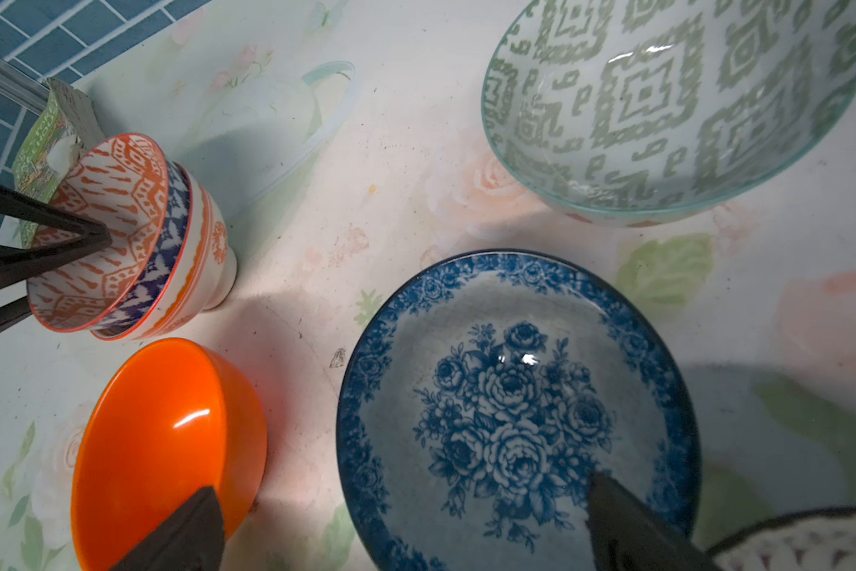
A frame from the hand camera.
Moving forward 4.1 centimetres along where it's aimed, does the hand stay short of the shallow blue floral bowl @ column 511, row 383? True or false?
true
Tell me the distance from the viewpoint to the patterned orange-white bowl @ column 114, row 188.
25.4 centimetres
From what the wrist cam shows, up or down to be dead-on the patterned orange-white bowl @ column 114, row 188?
up
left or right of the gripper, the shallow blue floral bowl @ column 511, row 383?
right
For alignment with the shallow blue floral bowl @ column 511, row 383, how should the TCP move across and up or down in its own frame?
right 5.1 centimetres, down 2.7 centimetres
